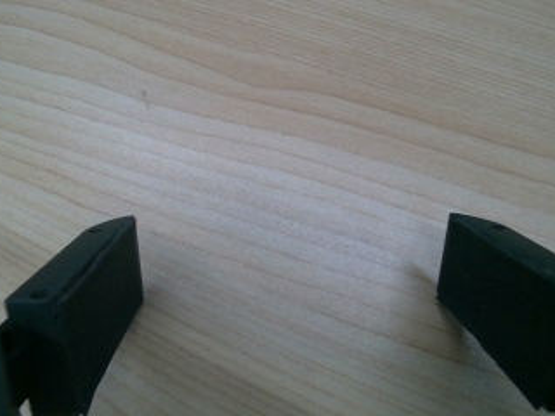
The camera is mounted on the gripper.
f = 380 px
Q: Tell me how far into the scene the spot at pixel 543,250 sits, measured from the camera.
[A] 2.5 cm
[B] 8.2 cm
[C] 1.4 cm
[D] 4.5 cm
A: [B] 8.2 cm
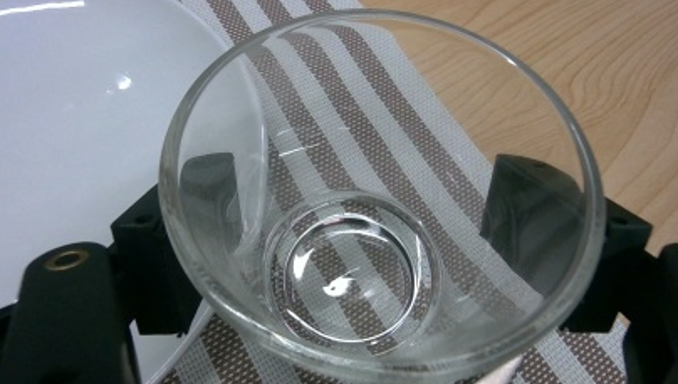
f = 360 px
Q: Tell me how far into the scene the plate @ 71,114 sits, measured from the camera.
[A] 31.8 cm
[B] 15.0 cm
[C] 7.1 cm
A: [B] 15.0 cm
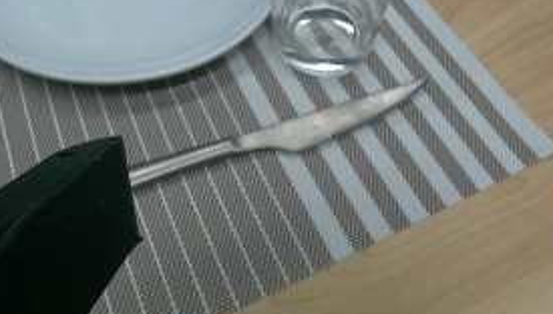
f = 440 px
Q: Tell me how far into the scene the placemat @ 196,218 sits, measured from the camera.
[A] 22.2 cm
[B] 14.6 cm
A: [A] 22.2 cm
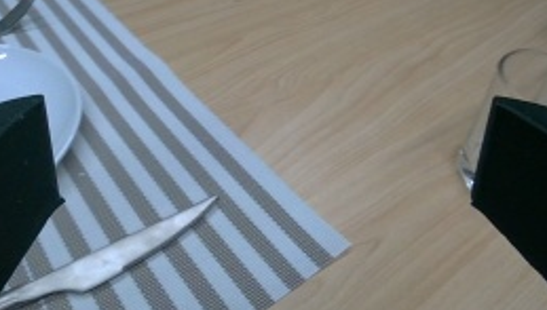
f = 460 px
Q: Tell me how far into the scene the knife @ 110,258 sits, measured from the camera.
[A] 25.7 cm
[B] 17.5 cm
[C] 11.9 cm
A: [A] 25.7 cm
